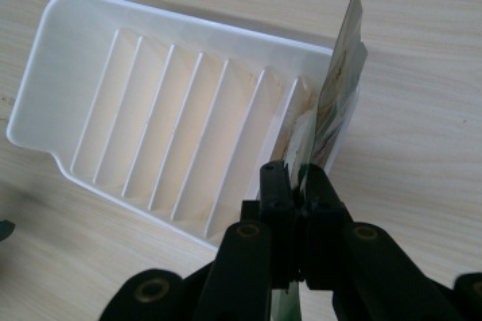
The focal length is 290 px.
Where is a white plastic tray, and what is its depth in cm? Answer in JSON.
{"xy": [166, 95], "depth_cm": 22.1}
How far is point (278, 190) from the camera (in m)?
0.087
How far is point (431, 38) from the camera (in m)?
0.226
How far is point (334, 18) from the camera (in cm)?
24.7
